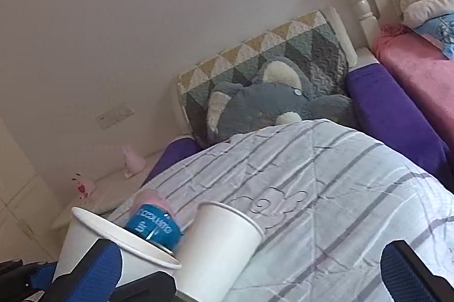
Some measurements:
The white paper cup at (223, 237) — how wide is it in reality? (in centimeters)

6.3 centimeters, roughly.

